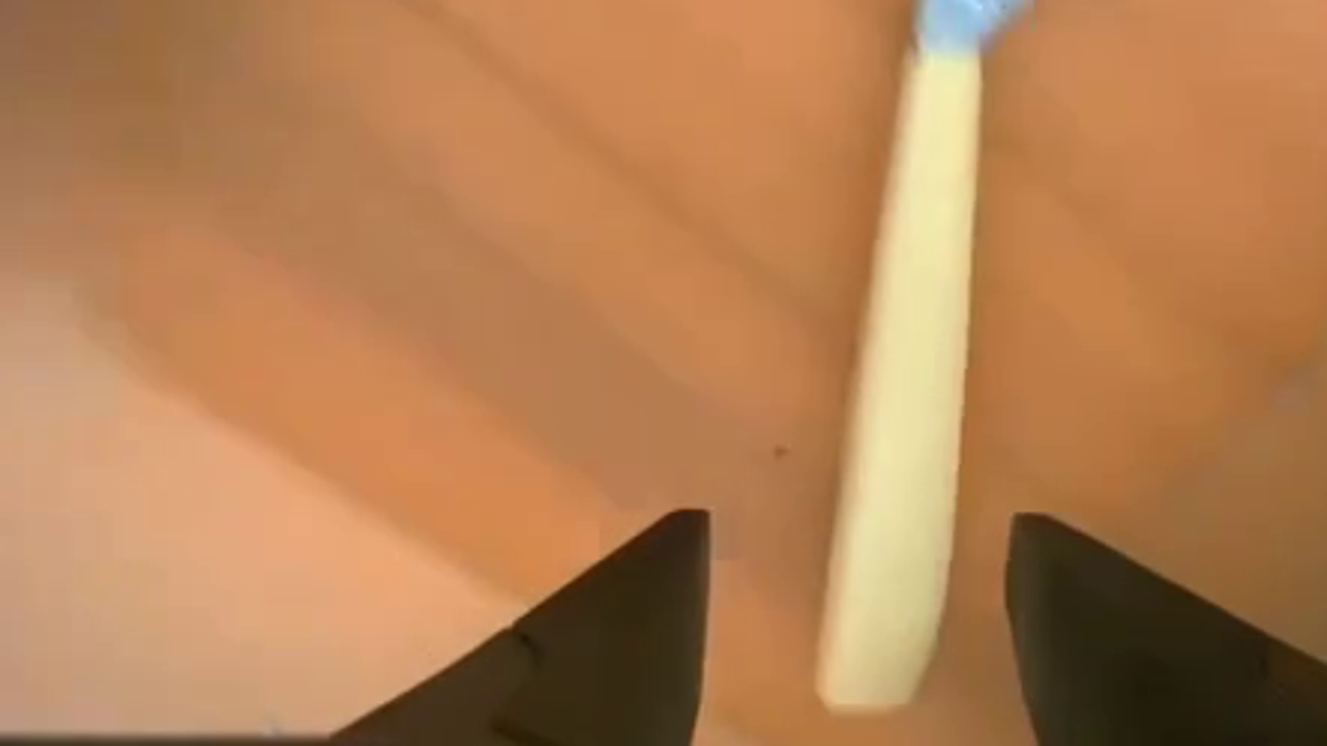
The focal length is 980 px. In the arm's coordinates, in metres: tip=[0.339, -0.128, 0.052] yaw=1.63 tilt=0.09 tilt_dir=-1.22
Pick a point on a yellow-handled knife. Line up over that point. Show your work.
Yellow-handled knife: at (903, 381)
Where the gripper would land: (875, 378)
Gap right in the image ≈ 0.004 m
Gap up in the image ≈ 0.000 m
Image right, in the arm's axes = (cos(yaw), sin(yaw)) = (cos(1.63), sin(1.63)) = (-0.059, 0.998)
Image up, in the arm's axes = (-sin(yaw), cos(yaw)) = (-0.998, -0.059)
Move = gap right · image right + gap up · image up = 0.004 · (-0.059, 0.998) + 0.000 · (-0.998, -0.059) = (0.000, 0.004) m
Goal = tip + move = (0.339, -0.128) + (0.000, 0.004) = (0.339, -0.124) m
Distance to move = √(0.000² + 0.004²) = 0.004 m
Lined up before moving (within 0.02 m)? 0.004 < 0.02, so yes
